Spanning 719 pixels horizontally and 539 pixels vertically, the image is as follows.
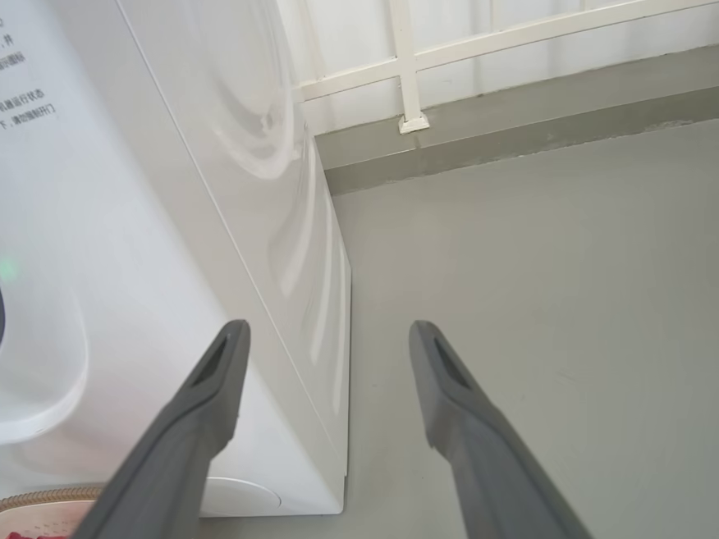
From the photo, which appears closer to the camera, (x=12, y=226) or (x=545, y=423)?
(x=12, y=226)

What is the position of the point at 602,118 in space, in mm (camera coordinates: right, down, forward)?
(549, -344, 995)

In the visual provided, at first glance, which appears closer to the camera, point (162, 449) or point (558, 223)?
point (162, 449)

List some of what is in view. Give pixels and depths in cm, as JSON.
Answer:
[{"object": "white railing", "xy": [530, 38], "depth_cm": 103.9}]

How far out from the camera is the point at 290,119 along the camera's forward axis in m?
0.510

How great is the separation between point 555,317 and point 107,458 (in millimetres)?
609

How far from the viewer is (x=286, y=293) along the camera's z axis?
1.183 ft

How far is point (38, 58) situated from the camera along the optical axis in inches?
5.85

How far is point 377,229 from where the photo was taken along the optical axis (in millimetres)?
928

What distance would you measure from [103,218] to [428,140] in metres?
0.965

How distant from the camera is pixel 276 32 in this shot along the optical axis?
0.505 metres

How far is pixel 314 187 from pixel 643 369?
0.489m

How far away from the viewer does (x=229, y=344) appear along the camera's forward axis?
0.091 metres

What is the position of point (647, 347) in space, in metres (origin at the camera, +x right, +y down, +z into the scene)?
(0.376, 0.103, 0.556)

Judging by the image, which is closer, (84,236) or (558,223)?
(84,236)

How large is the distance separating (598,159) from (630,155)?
0.062 metres

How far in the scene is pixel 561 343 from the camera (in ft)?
1.934

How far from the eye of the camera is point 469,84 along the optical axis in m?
1.183
